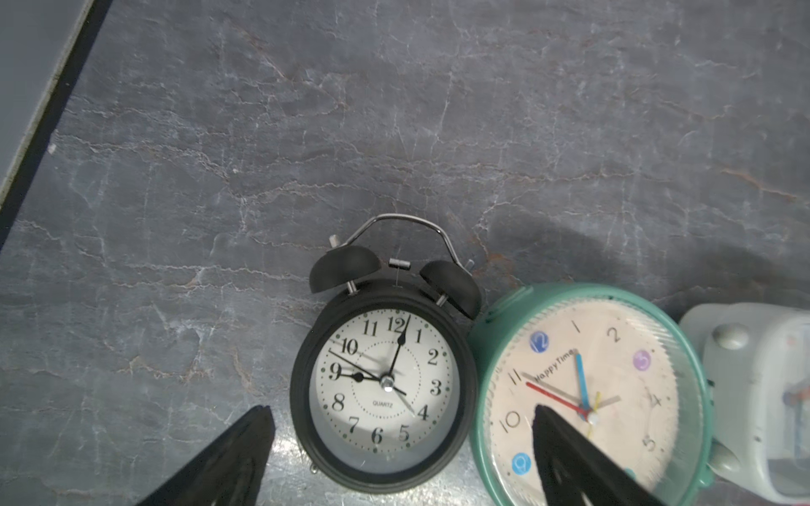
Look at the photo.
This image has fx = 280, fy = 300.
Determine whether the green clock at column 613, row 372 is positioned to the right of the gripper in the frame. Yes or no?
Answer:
Yes
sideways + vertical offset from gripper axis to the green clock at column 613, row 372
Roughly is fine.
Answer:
Right 11 centimeters, down 3 centimeters
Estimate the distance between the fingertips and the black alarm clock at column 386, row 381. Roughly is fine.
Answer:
4 centimeters
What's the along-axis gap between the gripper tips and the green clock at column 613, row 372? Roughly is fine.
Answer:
4 centimeters
